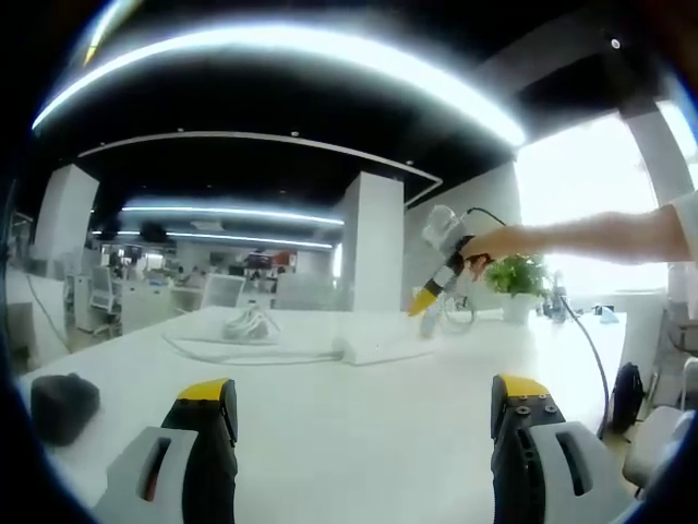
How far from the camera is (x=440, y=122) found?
1.896 meters

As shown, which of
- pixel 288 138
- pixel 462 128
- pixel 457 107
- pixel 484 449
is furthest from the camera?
pixel 288 138

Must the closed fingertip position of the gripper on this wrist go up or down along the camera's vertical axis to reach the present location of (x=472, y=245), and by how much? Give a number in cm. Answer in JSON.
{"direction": "up", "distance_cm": 10.0}

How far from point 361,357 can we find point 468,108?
231.4 cm

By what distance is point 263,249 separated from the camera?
4488 mm

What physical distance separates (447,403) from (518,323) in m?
0.766

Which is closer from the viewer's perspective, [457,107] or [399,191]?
[457,107]

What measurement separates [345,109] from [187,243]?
160.92 inches

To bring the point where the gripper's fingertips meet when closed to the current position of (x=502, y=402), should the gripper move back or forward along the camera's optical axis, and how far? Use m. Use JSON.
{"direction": "back", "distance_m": 0.041}

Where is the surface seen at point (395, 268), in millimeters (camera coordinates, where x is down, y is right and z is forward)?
(-65, 540, 3287)

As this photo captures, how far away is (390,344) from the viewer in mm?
349

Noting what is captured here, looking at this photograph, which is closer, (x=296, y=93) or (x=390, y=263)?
(x=296, y=93)

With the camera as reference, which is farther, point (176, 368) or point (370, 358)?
point (370, 358)

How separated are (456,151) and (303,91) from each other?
5.969ft

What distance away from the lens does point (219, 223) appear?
4.154 meters

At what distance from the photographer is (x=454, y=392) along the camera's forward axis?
22.8 cm

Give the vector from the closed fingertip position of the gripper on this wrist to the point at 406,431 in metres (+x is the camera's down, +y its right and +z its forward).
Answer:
(0.083, 0.043, 0.033)

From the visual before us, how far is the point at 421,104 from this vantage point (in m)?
1.717

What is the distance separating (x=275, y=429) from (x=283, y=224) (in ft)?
16.197

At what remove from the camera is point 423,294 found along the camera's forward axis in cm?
39.9

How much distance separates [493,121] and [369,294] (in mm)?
2587

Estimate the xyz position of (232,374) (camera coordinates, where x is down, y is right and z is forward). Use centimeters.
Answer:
(12.3, -15.1, 22.9)

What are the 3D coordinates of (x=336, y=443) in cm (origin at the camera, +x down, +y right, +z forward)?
(12.9, -1.6, 13.9)

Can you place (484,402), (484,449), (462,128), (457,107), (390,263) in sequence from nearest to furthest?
(484,449) → (484,402) → (457,107) → (462,128) → (390,263)

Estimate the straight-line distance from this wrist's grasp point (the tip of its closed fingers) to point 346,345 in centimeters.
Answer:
22.7

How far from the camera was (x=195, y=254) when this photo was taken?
392.1 centimetres

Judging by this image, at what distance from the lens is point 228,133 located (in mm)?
2199
